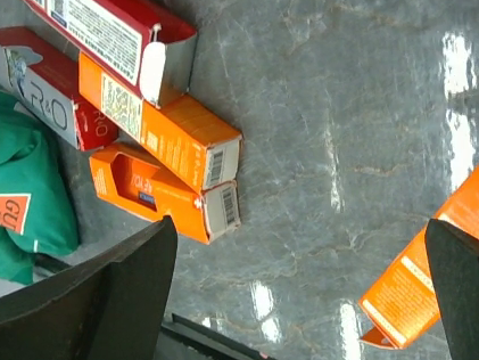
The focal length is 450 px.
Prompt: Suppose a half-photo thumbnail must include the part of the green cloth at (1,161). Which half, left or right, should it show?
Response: left

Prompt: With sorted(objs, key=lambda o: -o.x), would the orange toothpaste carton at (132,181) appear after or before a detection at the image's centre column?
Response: after

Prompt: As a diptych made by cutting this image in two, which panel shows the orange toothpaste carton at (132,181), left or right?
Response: left

